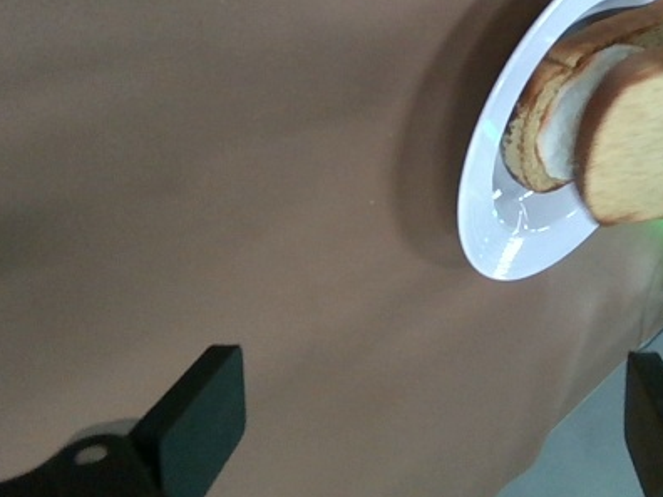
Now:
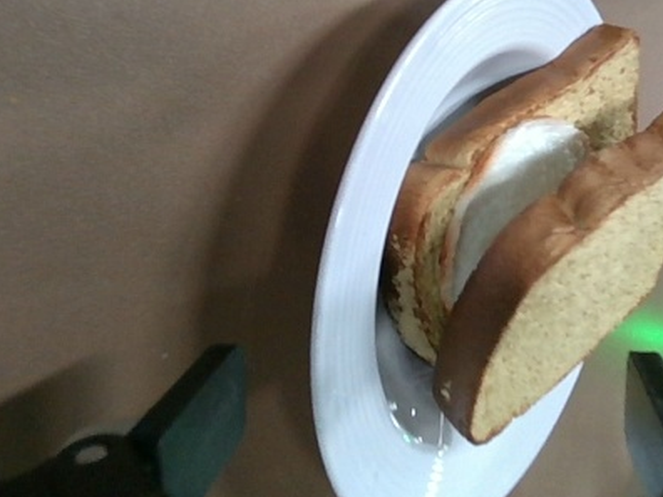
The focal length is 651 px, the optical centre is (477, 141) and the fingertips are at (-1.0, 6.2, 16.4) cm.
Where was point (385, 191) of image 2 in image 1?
[525, 74]
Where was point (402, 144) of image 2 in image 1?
[544, 43]
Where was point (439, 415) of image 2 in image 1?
[517, 211]
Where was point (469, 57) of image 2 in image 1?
out of view
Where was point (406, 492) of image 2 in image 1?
[492, 248]
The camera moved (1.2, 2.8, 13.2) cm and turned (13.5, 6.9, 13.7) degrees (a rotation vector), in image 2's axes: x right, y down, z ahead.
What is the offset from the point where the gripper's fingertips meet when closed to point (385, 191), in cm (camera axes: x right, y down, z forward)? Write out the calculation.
Match in image 1: (525, 74)
Lens distortion: small
With the camera's turn undone = (525, 74) rotated by (-13.5, -6.9, -13.7) degrees = (448, 227)
Disparity in x = 448 - 385 = 63 px
Pixels from centre = 448 - 477 = -29 px
Depth = (focal length * move right - pixels from centre * move ahead) / disparity = (651 * 1.2 - (-29) * 13.2) / 63 = (781.2 - (-382.8)) / 63 = 1164 / 63 = 18.5 cm
Right of the camera = (x - centre x) * depth / focal length = (385 - 477) * 18.5 / 651 = -2.6 cm
Down from the camera = (y - centre y) * depth / focal length = (191 - 141) * 18.5 / 651 = 1.4 cm
From the fingertips = (right, down, depth) - fingertips = (-2.6, 1.4, 18.5) - (-1.0, 6.2, 16.4) = (-1.6, -4.8, 2.1) cm
Is that point where the fingertips would close? no
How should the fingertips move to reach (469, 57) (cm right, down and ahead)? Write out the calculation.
Match in image 1: out of view, so can't triangulate
Depth by eye ~ 21.3 cm
Right of the camera = (x - centre x) * depth / focal length = (469 - 477) * 21.3 / 651 = -0.3 cm
Down from the camera = (y - centre y) * depth / focal length = (57 - 141) * 21.3 / 651 = -2.7 cm
From the fingertips = (right, down, depth) - fingertips = (-0.3, -2.7, 21.3) - (-1.0, 6.2, 16.4) = (0.7, -8.9, 4.9) cm
Is that point where the fingertips would close? no
